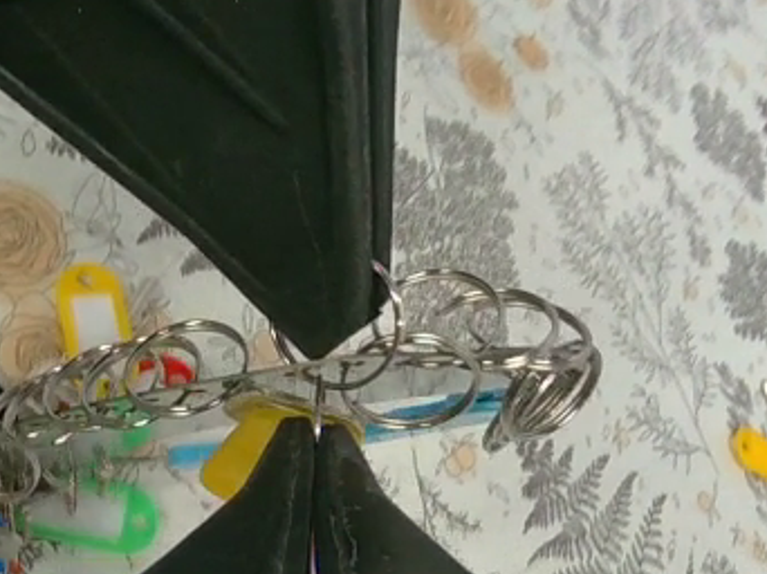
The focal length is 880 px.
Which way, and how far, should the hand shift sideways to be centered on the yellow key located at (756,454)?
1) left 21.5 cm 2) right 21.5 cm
2
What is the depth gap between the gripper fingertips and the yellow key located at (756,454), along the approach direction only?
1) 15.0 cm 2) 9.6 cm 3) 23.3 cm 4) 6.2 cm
1
